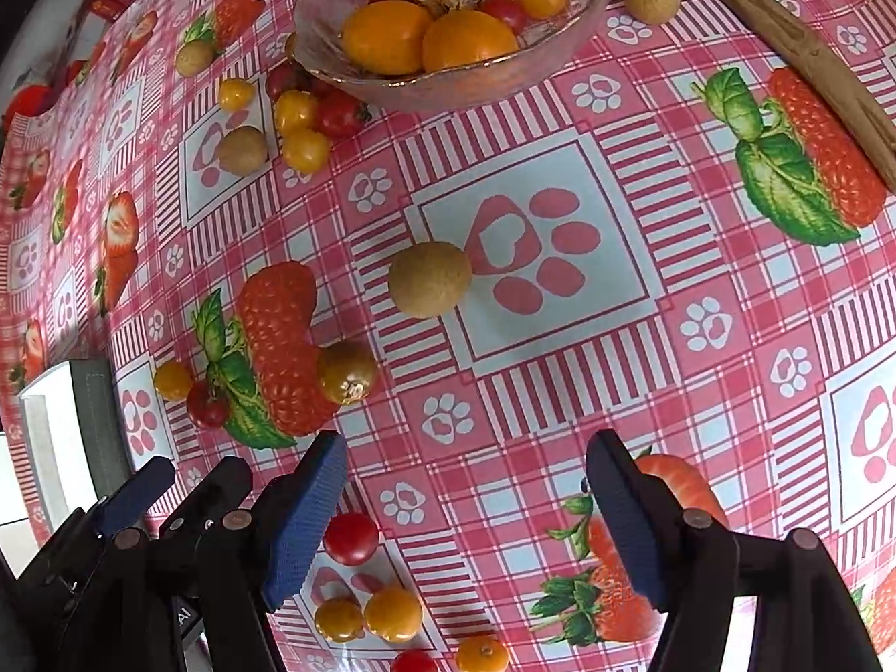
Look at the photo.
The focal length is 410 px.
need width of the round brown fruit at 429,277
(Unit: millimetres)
Best guess: 28 mm.
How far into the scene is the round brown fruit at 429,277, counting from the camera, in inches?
About 5.0 in from the camera.
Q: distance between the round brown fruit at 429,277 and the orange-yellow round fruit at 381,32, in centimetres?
They're about 9.6 cm apart.
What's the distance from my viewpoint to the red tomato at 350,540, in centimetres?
It's roughly 14.1 cm from the lens.
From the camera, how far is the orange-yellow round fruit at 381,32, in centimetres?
12.1 cm, roughly.
